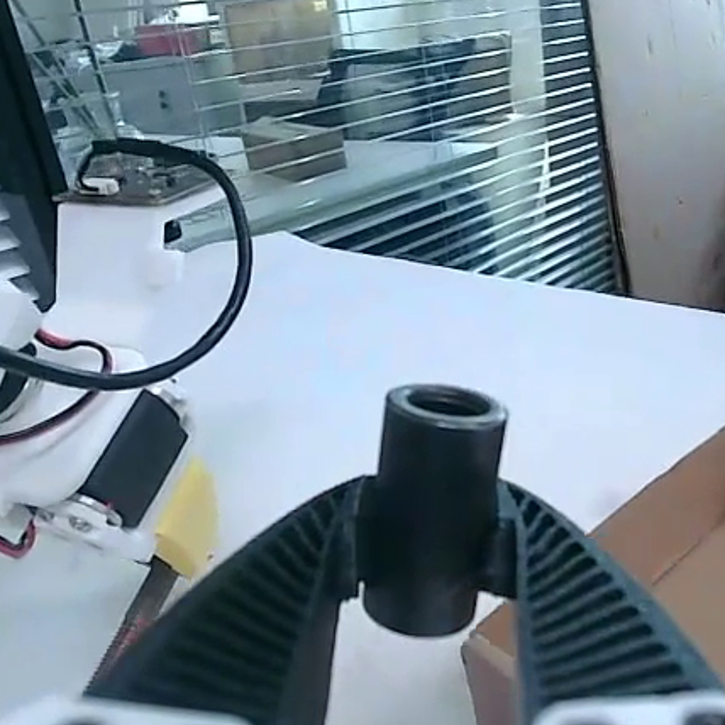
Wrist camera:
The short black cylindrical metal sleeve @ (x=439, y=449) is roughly 2 centimeters across.
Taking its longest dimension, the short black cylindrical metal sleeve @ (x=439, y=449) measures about 4 centimeters.
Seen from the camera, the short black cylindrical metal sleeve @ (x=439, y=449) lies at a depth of 10 centimeters.
